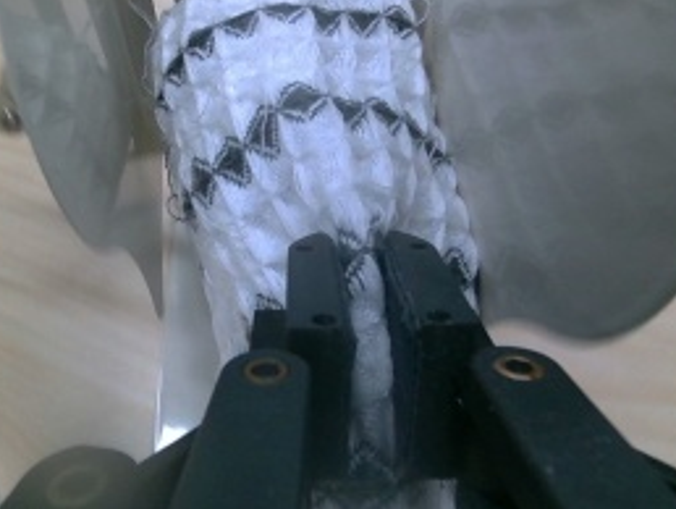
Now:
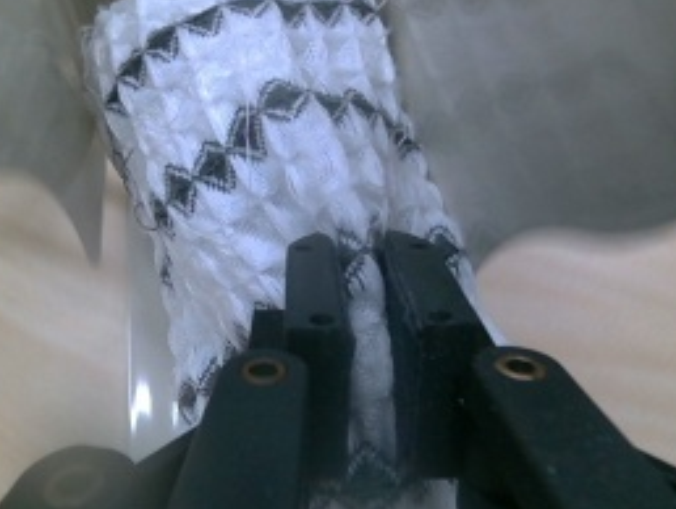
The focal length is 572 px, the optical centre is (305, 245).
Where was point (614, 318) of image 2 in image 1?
[639, 358]
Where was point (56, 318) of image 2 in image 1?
[122, 372]
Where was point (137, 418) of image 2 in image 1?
hidden
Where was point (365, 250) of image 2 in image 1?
moved
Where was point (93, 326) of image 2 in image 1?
[157, 379]
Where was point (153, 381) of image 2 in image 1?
hidden
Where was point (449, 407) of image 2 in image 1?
on the gripper
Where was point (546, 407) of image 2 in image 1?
on the gripper
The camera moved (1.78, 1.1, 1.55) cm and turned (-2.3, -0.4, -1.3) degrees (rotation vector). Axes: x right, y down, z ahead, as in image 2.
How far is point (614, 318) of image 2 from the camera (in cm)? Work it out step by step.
Match in image 1: (639, 358)
Lens distortion: small
Without the rotation = (639, 358) rotated by (2.3, 0.4, 1.3) degrees = (640, 342)
Parallax in x = 640 − 614 = 26 px
Pixels from centre = 640 − 305 = 335 px
Depth = (focal length × move right − pixels from centre × move ahead) / parallax = (572 × 1.78 − 335 × 1.55) / 26 = (1018.16 − 519.25) / 26 = 498.91 / 26 = 19.2 cm
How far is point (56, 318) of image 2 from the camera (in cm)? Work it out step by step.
Match in image 1: (122, 372)
Lens distortion: small
Without the rotation = (122, 372) rotated by (2.3, 0.4, 1.3) degrees = (125, 344)
Parallax in x = 125 − 56 = 69 px
Pixels from centre = 125 − 305 = -180 px
Depth = (focal length × move right − pixels from centre × move ahead) / parallax = (572 × 1.78 − (-180) × 1.55) / 69 = (1018.16 − (-279)) / 69 = 1297.16 / 69 = 18.8 cm
